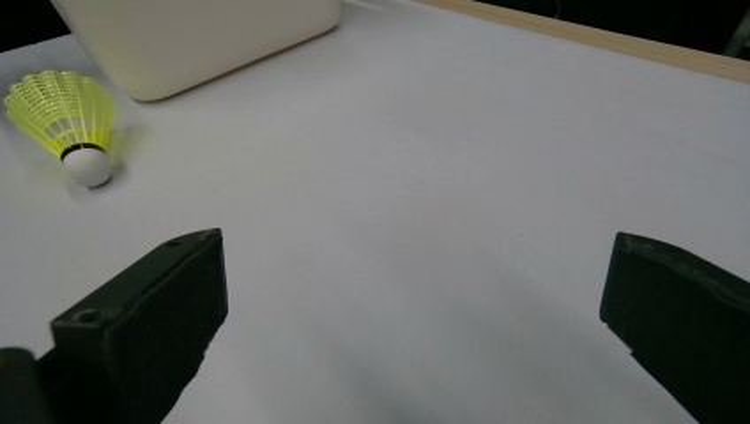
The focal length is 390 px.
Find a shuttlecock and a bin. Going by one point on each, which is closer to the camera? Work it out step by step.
Shuttlecock: at (68, 121), depth ≈ 26.6 cm
Bin: at (198, 34), depth ≈ 33.4 cm
Depths: 26.6 < 33.4
Closer: shuttlecock
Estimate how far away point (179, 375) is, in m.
0.06
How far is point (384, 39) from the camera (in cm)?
40.3
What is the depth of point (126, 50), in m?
0.31
